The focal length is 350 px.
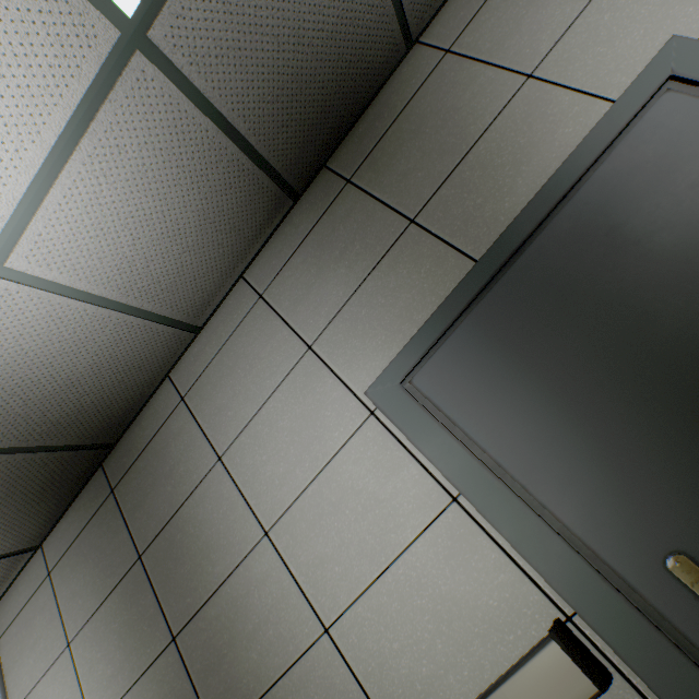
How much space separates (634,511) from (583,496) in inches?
5.4

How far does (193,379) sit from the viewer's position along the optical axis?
2.16m

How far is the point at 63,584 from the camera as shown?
7.61ft

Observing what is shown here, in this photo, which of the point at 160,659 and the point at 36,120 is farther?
the point at 160,659

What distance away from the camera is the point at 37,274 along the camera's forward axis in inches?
56.7

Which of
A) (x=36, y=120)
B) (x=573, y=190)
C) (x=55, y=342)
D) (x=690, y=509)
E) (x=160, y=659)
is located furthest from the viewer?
(x=160, y=659)

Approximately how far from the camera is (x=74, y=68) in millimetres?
1146

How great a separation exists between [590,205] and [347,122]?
1.31 m

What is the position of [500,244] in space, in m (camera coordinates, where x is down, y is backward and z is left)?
(-0.45, -1.48, -0.64)

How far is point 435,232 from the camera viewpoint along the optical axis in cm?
165

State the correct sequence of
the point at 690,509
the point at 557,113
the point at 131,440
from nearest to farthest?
the point at 690,509, the point at 557,113, the point at 131,440

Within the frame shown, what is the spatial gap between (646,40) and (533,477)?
1.80m

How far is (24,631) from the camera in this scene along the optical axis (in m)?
2.40

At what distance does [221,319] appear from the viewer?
216cm

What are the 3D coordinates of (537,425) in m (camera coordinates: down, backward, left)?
(0.28, -1.30, -0.70)

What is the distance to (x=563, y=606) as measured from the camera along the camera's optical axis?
3.87ft

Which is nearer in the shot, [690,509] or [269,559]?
[690,509]

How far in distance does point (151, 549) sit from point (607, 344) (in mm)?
2527

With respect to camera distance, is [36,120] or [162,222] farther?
[162,222]

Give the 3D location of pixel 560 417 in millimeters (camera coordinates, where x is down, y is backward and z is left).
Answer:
(249, -1274, -771)

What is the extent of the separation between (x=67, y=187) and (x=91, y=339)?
29.6 inches

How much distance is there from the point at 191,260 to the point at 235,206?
1.19ft

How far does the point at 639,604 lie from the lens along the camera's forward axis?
1.10 m
